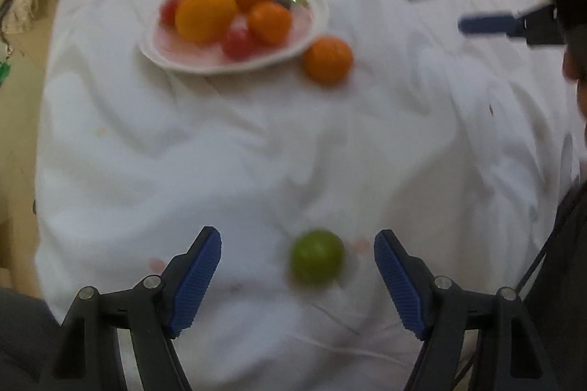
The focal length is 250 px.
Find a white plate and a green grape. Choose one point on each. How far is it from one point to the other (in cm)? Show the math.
White plate: at (316, 25), depth ≈ 21.3 cm
Green grape: at (316, 258), depth ≈ 12.8 cm
Difference across the image ≈ 18.6 cm
Depth difference = 21.3 − 12.8 = 8.5 cm
Straight-line distance = √(difference across the image² + depth difference²) = √(18.6² + 8.5²) = 20.5 cm
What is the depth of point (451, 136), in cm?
18.0
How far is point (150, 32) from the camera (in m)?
0.20
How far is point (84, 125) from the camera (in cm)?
15.6
